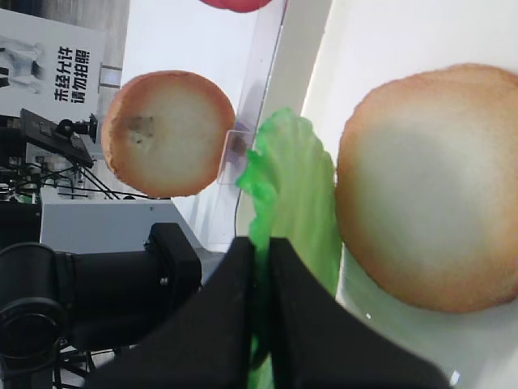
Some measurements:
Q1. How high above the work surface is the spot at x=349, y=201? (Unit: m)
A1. 0.020 m

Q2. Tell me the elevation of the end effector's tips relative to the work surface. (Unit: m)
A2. 0.092 m

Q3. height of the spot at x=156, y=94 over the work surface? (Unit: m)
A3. 0.072 m

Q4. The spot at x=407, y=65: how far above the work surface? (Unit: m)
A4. 0.000 m

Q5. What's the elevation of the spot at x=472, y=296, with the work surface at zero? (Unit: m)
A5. 0.018 m

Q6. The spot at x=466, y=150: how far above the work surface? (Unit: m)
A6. 0.018 m

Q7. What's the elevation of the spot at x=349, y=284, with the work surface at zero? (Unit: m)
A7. 0.000 m

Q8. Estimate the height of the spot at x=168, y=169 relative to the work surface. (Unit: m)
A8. 0.059 m

